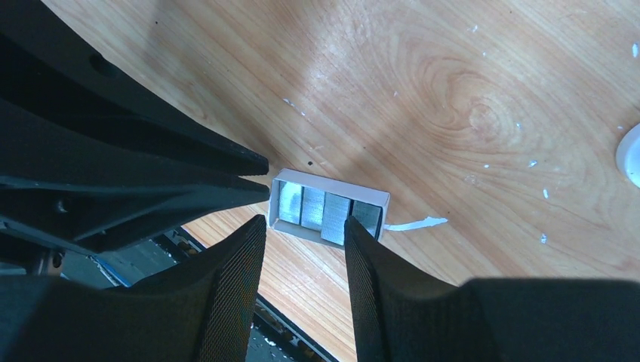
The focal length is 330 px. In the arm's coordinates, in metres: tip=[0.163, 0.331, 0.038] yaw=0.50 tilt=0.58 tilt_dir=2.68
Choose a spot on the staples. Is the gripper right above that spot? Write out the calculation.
Staples: pixel (324, 207)
Going straight down, the gripper lands at: (313, 209)
Error right in the picture ~ 0.006 m
Error up in the picture ~ 0.002 m
Picture right, in the arm's axes = (cos(yaw), sin(yaw)) = (cos(0.50), sin(0.50)) = (0.878, 0.479)
Picture up, in the arm's axes = (-sin(yaw), cos(yaw)) = (-0.479, 0.878)
Move = error right * picture right + error up * picture up = 0.006 * (0.878, 0.479) + 0.002 * (-0.479, 0.878) = (0.004, 0.005) m
New position = tip + move = (0.163, 0.331) + (0.004, 0.005) = (0.167, 0.336) m
Length of the move = sqrt(0.004**2 + 0.005**2) = 0.006 m
Lined up (within 0.02 m)? 0.006 < 0.02, so yes
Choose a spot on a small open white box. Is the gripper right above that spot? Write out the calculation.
Small open white box: pixel (381, 202)
Going straight down, the gripper lands at: (313, 209)
Error right in the picture ~ 0.032 m
Error up in the picture ~ 0.009 m
Picture right, in the arm's axes = (cos(yaw), sin(yaw)) = (cos(0.50), sin(0.50)) = (0.878, 0.479)
Picture up, in the arm's axes = (-sin(yaw), cos(yaw)) = (-0.479, 0.878)
Move = error right * picture right + error up * picture up = 0.032 * (0.878, 0.479) + 0.009 * (-0.479, 0.878) = (0.024, 0.023) m
New position = tip + move = (0.163, 0.331) + (0.024, 0.023) = (0.187, 0.354) m
Length of the move = sqrt(0.024**2 + 0.023**2) = 0.033 m
Lined up (within 0.02 m)? 0.033 >= 0.02, so no
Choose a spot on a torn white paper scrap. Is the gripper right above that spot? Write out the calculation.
Torn white paper scrap: pixel (414, 223)
Going straight down, the gripper lands at: (313, 209)
Error right in the picture ~ 0.047 m
Error up in the picture ~ -0.003 m
Picture right, in the arm's axes = (cos(yaw), sin(yaw)) = (cos(0.50), sin(0.50)) = (0.878, 0.479)
Picture up, in the arm's axes = (-sin(yaw), cos(yaw)) = (-0.479, 0.878)
Move = error right * picture right + error up * picture up = 0.047 * (0.878, 0.479) + (-0.003) * (-0.479, 0.878) = (0.043, 0.020) m
New position = tip + move = (0.163, 0.331) + (0.043, 0.020) = (0.206, 0.351) m
Length of the move = sqrt(0.043**2 + 0.020**2) = 0.047 m
Lined up (within 0.02 m)? 0.047 >= 0.02, so no
